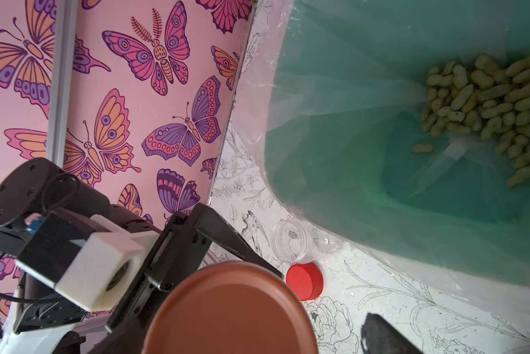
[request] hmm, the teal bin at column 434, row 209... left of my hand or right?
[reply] right
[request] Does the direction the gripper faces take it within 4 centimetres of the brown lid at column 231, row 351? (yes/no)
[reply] yes
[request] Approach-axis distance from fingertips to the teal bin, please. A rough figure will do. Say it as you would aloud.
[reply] twenty-two centimetres
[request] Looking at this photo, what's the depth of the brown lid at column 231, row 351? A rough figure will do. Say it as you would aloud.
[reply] ten centimetres
